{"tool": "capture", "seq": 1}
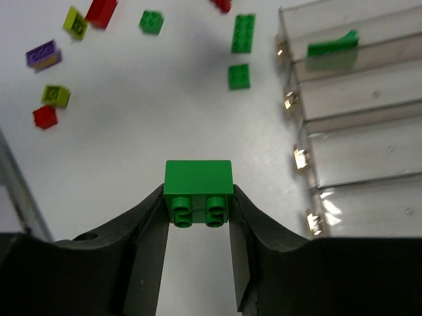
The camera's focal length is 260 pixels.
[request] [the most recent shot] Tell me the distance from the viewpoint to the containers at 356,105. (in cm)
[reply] approximately 35.1 cm
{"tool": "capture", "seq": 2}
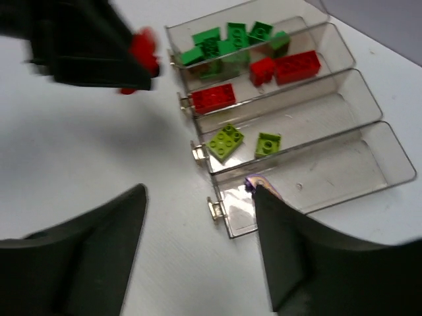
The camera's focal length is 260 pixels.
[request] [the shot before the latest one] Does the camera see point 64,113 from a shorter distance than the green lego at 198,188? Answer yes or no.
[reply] no
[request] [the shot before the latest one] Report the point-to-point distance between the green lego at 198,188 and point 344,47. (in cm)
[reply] approximately 33.3 cm
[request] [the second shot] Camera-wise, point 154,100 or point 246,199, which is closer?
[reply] point 246,199
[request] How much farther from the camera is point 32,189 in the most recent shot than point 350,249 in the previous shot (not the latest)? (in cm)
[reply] 37.2 cm
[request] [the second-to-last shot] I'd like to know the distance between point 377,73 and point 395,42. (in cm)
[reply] approximately 5.5 cm
